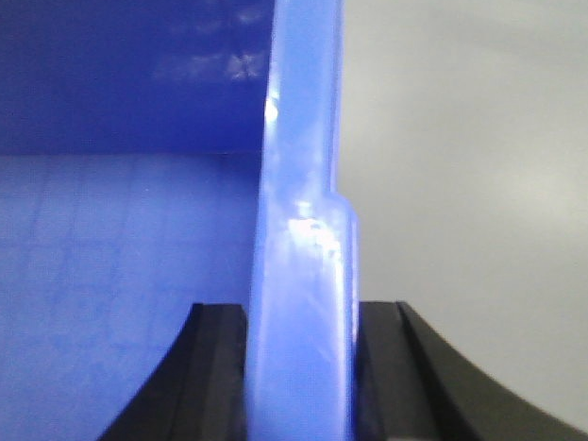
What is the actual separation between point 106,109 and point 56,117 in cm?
3.3

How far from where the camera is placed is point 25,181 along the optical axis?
1.022 ft

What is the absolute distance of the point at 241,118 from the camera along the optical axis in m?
0.270

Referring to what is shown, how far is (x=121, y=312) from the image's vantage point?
0.276 meters

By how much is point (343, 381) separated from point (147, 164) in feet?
0.807

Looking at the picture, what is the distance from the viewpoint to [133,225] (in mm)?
294

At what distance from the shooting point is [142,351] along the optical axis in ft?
0.877

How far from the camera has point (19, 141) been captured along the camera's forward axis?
11.60 inches

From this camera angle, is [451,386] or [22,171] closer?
[451,386]

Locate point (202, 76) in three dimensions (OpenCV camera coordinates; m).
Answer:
(-0.047, -0.075, 0.240)

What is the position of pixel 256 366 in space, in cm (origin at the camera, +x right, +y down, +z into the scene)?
(-0.8, 3.0, 9.6)

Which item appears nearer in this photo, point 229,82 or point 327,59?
point 327,59

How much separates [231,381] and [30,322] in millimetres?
242

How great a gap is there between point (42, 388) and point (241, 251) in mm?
134

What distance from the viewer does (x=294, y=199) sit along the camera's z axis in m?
0.110

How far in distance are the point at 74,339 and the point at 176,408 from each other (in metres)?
0.225

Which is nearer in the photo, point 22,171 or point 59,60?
point 59,60

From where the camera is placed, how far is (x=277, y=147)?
0.115 meters

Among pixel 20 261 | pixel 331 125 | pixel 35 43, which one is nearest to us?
pixel 331 125

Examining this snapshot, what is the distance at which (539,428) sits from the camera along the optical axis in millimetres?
68

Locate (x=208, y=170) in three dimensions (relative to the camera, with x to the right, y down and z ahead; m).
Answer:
(-0.055, -0.032, 0.302)

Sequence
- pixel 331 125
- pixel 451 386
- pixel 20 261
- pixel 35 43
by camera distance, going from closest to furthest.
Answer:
pixel 451 386 → pixel 331 125 → pixel 35 43 → pixel 20 261

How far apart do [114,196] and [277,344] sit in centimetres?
23.6
